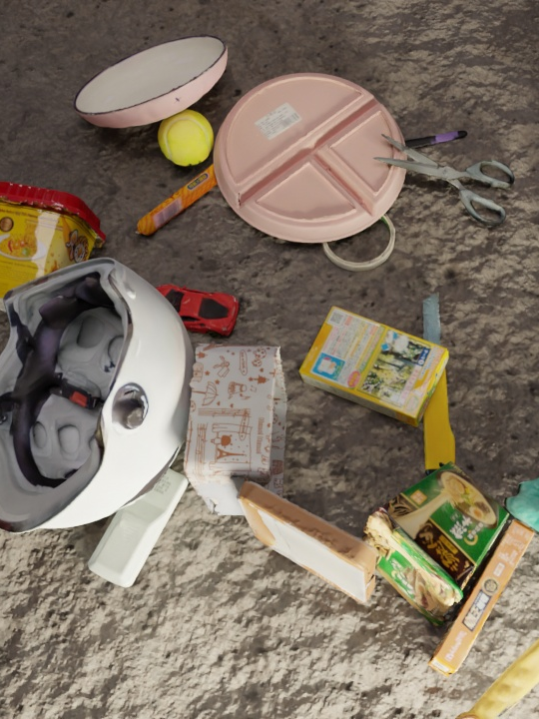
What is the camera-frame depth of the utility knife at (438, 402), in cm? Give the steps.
Edge pixels: (433, 293), (439, 467)
Physical span across the line of sight: about 18.9 cm
Apparent span = sqrt((439 - 433)^2 + (467 - 293)^2) = 174 px
Focal length: about 920 px
Distance = focal length * physical span / apparent span = 920 * 18.9 / 174 = 99.9 cm
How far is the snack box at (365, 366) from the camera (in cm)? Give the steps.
Edge pixels: (314, 341), (435, 389)
Physical span across the line of sight: about 14.1 cm
Apparent span = sqrt((435 - 314)^2 + (389 - 341)^2) = 130 px
Distance = focal length * physical span / apparent span = 920 * 14.1 / 130 = 99.8 cm
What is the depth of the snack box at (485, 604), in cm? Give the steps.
Edge pixels: (525, 525), (439, 671)
Physical span across the line of sight: about 16.3 cm
Apparent span = sqrt((525 - 439)^2 + (671 - 525)^2) = 169 px
Distance = focal length * physical span / apparent span = 920 * 16.3 / 169 = 88.7 cm
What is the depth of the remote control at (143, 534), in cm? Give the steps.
Edge pixels: (169, 469), (107, 581)
Physical span across the line of sight: about 13.0 cm
Apparent span = sqrt((169 - 107)^2 + (581 - 469)^2) = 128 px
Distance = focal length * physical span / apparent span = 920 * 13.0 / 128 = 93.4 cm
